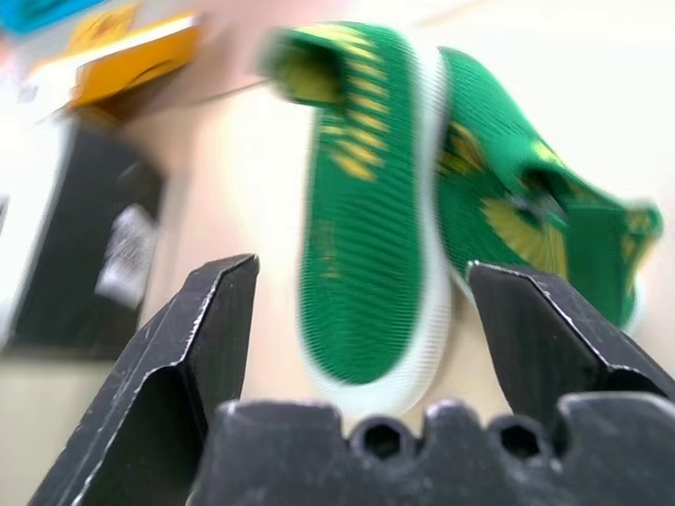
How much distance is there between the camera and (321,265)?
177 mm

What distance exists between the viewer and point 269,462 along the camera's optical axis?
4.8cm

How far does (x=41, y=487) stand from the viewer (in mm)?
52

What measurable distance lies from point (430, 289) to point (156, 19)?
0.297 m

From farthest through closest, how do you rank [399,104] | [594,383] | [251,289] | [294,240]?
[294,240] → [399,104] → [251,289] → [594,383]

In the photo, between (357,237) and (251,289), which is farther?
(357,237)

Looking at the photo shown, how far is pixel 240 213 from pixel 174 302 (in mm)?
181

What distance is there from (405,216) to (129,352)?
123 millimetres

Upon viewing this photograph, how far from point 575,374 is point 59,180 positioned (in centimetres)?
23.8

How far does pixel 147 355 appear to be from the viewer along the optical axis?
0.061 m

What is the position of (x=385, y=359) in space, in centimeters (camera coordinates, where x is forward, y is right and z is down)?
(16.8, 2.2, 4.3)

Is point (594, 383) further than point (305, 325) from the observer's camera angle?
No

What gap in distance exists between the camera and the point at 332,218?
173mm

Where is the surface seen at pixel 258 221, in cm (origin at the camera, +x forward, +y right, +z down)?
(23.8, -4.2, -1.8)

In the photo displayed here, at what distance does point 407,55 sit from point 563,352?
0.439 feet

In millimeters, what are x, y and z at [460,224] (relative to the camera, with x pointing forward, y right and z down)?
(172, 53, -12)

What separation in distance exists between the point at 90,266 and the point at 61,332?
0.121ft

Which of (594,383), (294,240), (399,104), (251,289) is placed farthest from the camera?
(294,240)

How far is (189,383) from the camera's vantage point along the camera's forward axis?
0.198 feet

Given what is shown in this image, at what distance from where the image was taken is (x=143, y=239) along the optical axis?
254 millimetres

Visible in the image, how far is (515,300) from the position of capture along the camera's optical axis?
80 millimetres

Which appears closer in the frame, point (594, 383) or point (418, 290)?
point (594, 383)

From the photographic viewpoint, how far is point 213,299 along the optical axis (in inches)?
2.79
